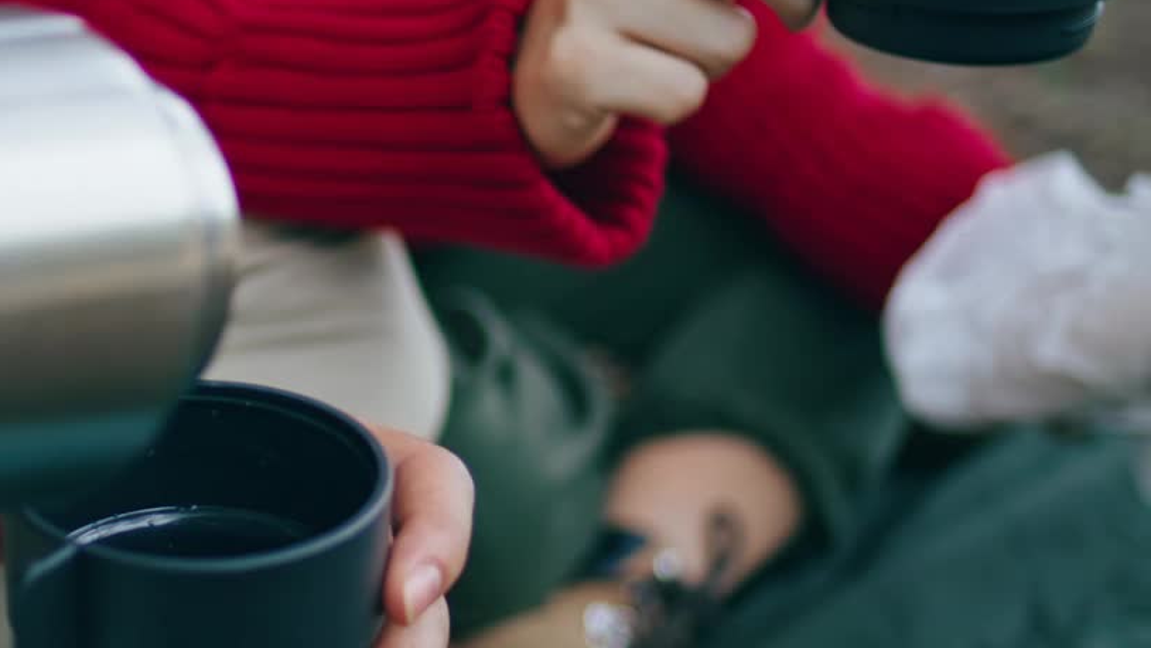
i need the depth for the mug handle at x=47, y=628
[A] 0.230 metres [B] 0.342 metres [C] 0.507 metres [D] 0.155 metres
C
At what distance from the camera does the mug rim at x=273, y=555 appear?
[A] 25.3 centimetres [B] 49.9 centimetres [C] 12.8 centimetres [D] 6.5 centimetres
B
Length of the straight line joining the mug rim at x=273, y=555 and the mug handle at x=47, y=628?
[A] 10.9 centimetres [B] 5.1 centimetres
B
